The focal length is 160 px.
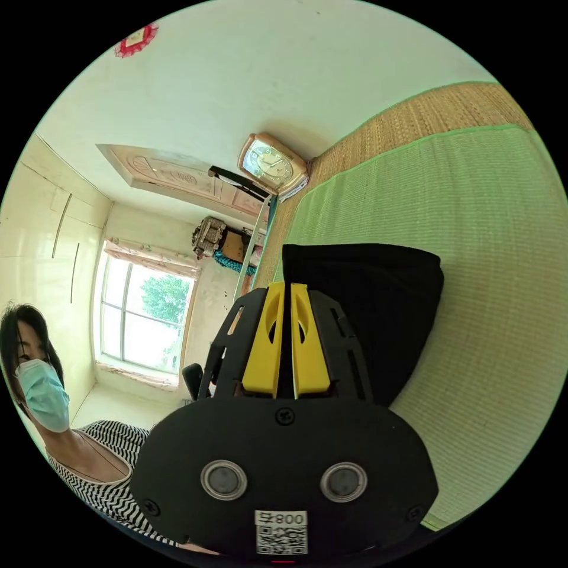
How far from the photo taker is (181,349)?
3.06 metres

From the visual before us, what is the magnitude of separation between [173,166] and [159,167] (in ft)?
0.74

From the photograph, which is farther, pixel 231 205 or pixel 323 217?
pixel 231 205

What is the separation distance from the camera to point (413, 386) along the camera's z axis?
197 millimetres

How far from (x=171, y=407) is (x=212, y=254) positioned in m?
3.97

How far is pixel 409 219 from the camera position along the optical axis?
0.910 feet

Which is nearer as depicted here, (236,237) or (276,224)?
(276,224)

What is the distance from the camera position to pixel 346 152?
514mm

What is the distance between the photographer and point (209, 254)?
237.5 centimetres

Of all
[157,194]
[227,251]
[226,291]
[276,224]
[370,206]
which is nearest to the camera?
[370,206]

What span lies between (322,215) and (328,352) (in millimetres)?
628

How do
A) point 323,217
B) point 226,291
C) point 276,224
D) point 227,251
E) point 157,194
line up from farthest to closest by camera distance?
point 226,291, point 227,251, point 157,194, point 276,224, point 323,217

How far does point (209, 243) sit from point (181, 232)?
1.04m

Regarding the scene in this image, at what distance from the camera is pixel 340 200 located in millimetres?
510

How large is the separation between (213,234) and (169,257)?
46.35 inches

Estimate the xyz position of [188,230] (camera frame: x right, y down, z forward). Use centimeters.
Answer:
(-176.8, -114.2, 272.9)

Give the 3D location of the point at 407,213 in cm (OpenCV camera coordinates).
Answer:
(28.2, -17.2, 28.2)

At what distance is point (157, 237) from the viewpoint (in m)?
2.51

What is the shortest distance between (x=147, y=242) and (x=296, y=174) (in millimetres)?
3100

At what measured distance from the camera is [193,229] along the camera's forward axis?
2772 mm

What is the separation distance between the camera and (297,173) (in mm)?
797

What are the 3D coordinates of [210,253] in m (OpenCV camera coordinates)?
(-1.063, -0.559, 2.323)

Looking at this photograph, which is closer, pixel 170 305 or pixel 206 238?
pixel 206 238
